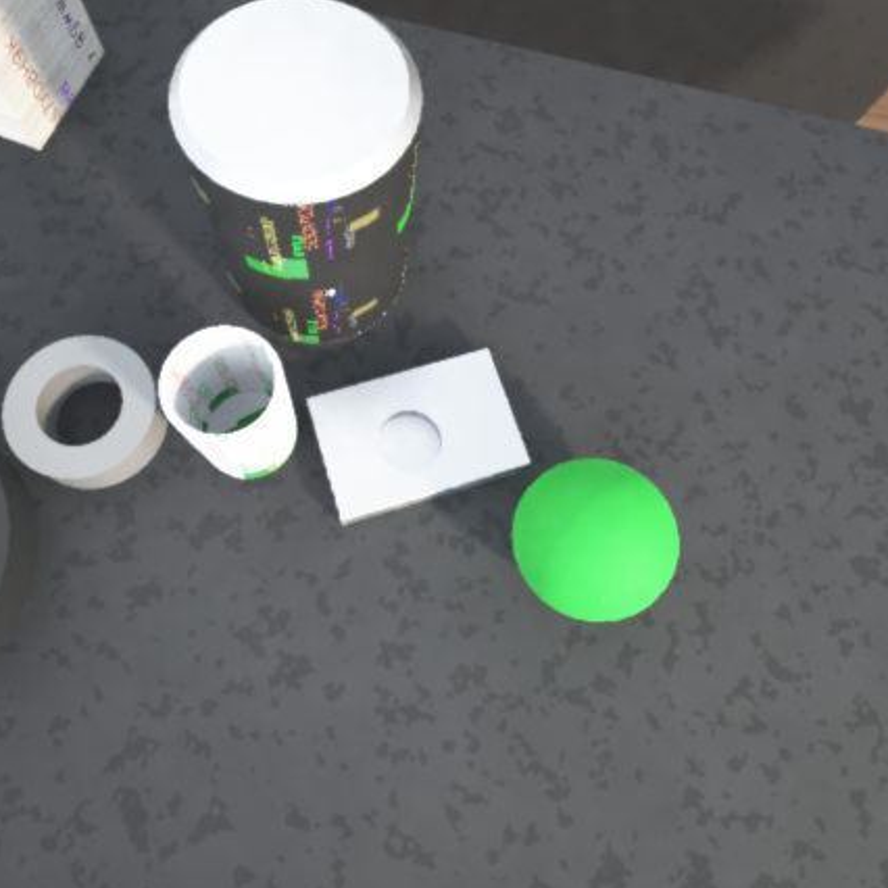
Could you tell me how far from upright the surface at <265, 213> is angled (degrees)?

0 degrees

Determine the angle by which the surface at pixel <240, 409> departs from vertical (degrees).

90 degrees

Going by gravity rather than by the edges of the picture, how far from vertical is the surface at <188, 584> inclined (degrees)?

90 degrees

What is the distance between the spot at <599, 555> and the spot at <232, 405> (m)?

0.15 m

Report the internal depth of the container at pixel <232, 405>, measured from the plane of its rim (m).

0.06 m

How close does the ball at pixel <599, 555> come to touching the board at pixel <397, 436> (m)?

0.01 m

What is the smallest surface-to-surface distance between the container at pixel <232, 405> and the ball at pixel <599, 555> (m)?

0.09 m

